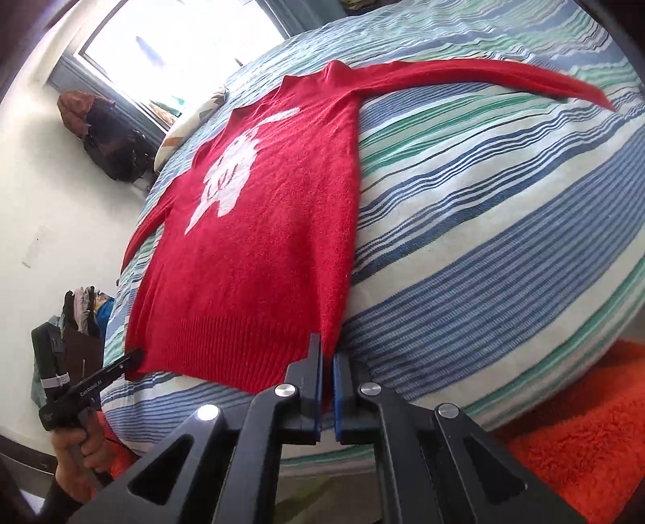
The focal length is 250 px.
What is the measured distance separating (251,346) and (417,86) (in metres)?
0.285

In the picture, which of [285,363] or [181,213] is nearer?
[285,363]

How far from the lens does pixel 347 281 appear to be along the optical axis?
12.5 centimetres

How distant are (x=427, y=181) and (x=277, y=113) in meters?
0.288

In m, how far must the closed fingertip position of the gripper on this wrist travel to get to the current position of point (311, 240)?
0.063

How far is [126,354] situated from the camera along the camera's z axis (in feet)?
0.732

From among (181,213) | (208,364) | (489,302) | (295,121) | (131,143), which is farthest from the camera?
(131,143)

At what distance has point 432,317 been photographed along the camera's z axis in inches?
4.02

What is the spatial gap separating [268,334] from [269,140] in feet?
0.787

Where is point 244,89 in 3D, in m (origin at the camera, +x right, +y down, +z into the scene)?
(-0.278, -0.649, 0.639)

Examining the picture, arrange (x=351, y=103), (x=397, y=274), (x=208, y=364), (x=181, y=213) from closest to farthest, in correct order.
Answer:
1. (x=397, y=274)
2. (x=208, y=364)
3. (x=351, y=103)
4. (x=181, y=213)

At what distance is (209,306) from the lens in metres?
0.175

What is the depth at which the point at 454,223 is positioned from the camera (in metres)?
0.110

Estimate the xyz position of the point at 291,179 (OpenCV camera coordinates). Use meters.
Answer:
(-0.028, -0.079, 0.190)

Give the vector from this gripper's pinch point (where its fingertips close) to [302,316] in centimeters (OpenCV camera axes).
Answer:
(-1.3, -1.6, 0.3)

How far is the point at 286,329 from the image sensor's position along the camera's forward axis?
13.4cm

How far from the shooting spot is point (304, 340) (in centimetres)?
12.8

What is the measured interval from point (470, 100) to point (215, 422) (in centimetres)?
26.9

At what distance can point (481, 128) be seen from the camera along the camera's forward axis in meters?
0.126

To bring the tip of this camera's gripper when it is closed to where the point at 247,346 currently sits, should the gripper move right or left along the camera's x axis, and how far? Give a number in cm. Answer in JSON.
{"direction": "left", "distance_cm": 4.9}

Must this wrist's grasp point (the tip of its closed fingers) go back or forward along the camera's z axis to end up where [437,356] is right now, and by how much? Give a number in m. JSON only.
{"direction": "back", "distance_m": 0.032}

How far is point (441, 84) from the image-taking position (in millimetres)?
177

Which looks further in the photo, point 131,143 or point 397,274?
point 131,143

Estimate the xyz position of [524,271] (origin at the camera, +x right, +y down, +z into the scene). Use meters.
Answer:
(0.091, -0.003, 0.087)

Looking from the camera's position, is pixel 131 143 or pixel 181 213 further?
pixel 131 143

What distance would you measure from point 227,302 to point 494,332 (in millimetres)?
161

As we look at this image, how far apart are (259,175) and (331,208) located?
0.395ft
